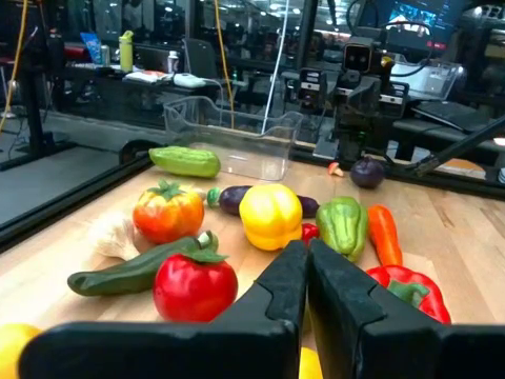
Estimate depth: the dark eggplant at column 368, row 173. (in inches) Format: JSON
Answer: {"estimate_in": 25.8}
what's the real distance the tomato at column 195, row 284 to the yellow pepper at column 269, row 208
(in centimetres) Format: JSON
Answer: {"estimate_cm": 15.1}
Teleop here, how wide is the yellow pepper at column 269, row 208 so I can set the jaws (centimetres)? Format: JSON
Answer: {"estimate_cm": 7.3}
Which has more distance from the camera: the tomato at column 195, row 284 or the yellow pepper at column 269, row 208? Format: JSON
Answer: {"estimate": "yellow pepper"}
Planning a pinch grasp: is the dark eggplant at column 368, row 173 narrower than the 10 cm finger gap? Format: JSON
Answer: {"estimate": true}
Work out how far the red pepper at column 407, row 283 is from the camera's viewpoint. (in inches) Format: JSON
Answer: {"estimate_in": 10.9}
